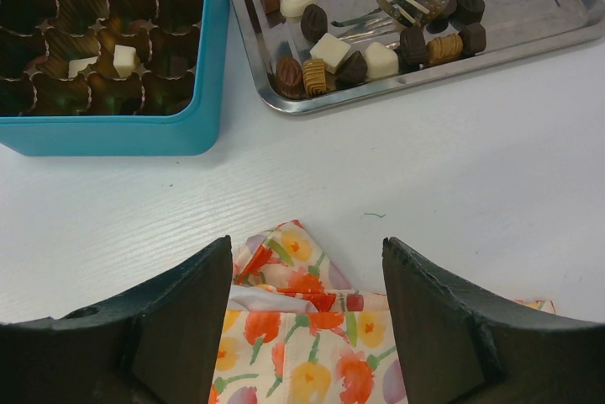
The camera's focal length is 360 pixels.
Input: If you stood where the camera is, facing the same way, which way, left or right, would you turn your head to look straight at the teal box at (179,134)?
Output: left
Input: Would the teal box at (179,134) get closer to the centre if the camera's view shifted right?
Output: no
